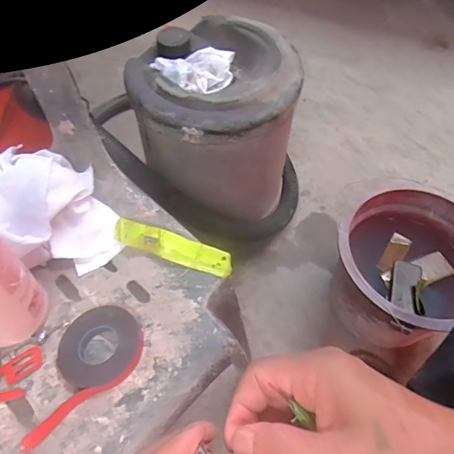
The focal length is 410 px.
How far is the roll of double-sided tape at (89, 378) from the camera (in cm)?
39.8
